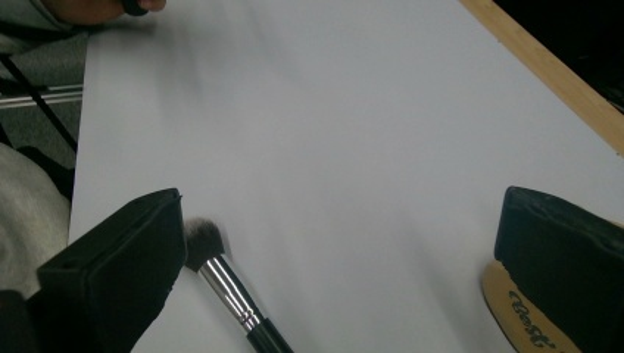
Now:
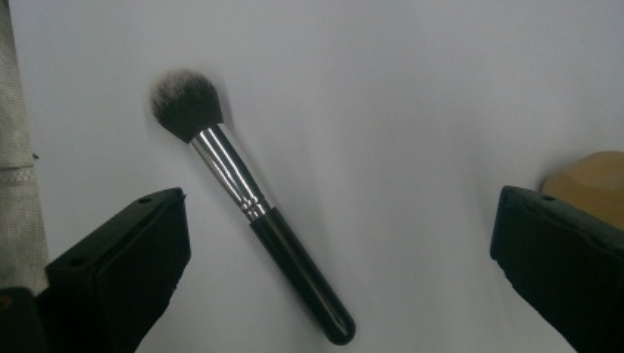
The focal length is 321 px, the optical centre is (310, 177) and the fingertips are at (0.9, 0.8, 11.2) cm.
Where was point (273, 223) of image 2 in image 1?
[266, 330]
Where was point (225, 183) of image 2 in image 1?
[227, 300]
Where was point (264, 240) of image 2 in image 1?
[259, 348]
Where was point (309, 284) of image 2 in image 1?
out of view
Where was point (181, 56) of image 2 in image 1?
[197, 209]
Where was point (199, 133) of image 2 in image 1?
[206, 261]
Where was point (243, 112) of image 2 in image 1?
[239, 248]
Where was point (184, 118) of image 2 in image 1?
[197, 251]
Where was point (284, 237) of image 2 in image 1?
[276, 341]
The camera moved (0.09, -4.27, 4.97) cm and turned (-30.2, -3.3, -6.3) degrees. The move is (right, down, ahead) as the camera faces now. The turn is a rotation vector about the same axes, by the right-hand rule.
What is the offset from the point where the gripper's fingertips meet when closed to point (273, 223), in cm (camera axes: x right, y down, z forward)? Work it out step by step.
Same point in image 1: (266, 330)
Lens distortion: small
Corrected for the turn = (266, 330) rotated by (30.2, 3.3, 6.3) degrees = (282, 146)
Shift in y = 146 − 223 = -77 px
Pixels from centre = 146 − 177 = -31 px
Depth = (focal length × move down − pixels from centre × move ahead) / shift = (321 × (-4.27) − (-31) × 4.97) / (-77) = (-1370.67 − (-154.07)) / (-77) = -1216.6 / (-77) = 15.8 cm
Right of the camera = (x − centre x) × depth / focal length = (273 − 310) × 15.8 / 321 = -1.8 cm
Down from the camera = (y − centre y) × depth / focal length = (223 − 177) × 15.8 / 321 = 2.3 cm
From the fingertips = (right, down, depth) − fingertips = (-1.8, 2.3, 15.8) − (0.9, 0.8, 11.2) = (-2.7, 1.5, 4.6) cm
If I closed now, would that point be between the fingertips? no
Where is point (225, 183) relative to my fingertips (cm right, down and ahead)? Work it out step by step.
Same point in image 1: (227, 300)
Lens distortion: small
Corrected for the turn = (227, 300) rotated by (30.2, 3.3, 6.3) degrees = (247, 116)
Shift in y = 116 − 183 = -67 px
Pixels from centre = 116 − 177 = -61 px
Depth = (focal length × move down − pixels from centre × move ahead) / shift = (321 × (-4.27) − (-61) × 4.97) / (-67) = (-1370.67 − (-303.17)) / (-67) = -1067.5 / (-67) = 15.9 cm
Right of the camera = (x − centre x) × depth / focal length = (225 − 310) × 15.9 / 321 = -4.2 cm
Down from the camera = (y − centre y) × depth / focal length = (183 − 177) × 15.9 / 321 = 0.3 cm
From the fingertips = (right, down, depth) − fingertips = (-4.2, 0.3, 15.9) − (0.9, 0.8, 11.2) = (-5.1, -0.5, 4.7) cm
If I closed now, would that point be between the fingertips? no
